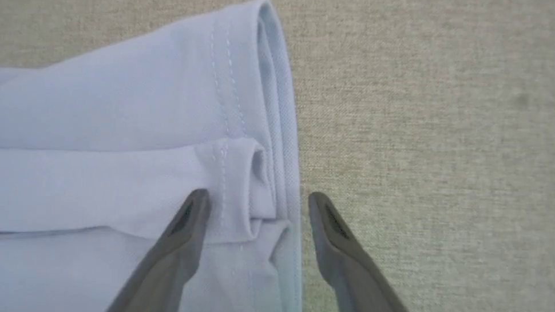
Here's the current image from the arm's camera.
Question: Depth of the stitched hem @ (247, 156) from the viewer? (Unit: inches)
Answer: 4.0 inches.

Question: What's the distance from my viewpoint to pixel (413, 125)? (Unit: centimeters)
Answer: 11.9 centimeters.

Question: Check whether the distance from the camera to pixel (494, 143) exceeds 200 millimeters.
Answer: No.

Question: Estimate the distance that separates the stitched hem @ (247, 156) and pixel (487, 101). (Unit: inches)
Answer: 3.9 inches.

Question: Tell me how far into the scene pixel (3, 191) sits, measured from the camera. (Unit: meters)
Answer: 0.107 meters.

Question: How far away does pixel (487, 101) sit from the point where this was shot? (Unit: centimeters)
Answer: 12.1 centimeters.

